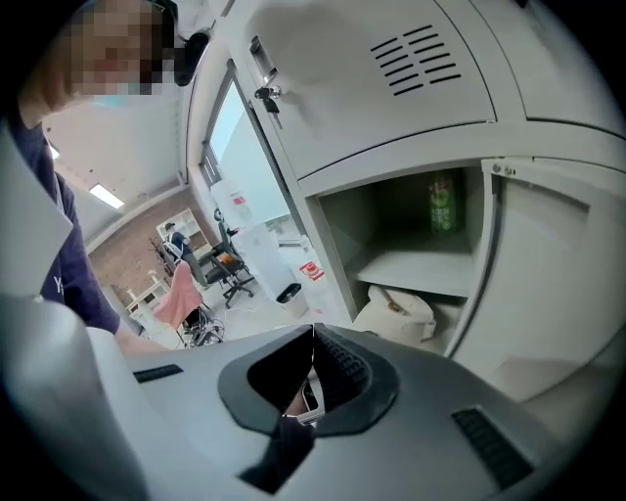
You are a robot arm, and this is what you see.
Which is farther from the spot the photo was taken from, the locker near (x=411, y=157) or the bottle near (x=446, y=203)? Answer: the bottle
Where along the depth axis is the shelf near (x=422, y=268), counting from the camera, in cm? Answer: about 26.6cm
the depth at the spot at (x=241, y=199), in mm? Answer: about 1147mm
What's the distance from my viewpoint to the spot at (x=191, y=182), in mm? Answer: about 2757mm
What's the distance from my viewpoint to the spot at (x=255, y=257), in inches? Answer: about 49.2in
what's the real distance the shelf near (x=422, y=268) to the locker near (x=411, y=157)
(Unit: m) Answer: about 0.238m
